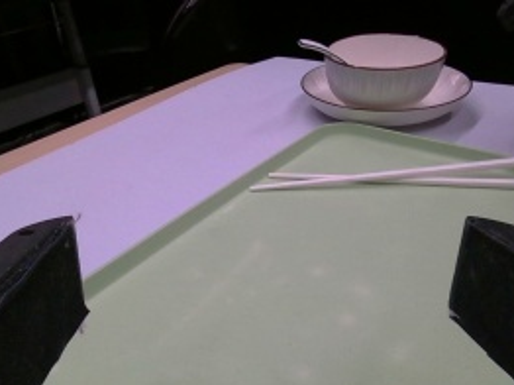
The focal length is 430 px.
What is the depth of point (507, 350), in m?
0.08
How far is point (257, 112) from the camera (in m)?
0.51
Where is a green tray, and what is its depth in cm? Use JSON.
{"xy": [269, 352], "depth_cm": 22.7}
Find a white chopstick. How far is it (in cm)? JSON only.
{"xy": [507, 162], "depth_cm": 35.0}
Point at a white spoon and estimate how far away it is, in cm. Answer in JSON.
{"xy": [324, 52], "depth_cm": 42.0}
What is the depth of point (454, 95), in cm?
44.8
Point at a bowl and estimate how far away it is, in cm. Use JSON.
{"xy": [389, 73], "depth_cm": 38.8}
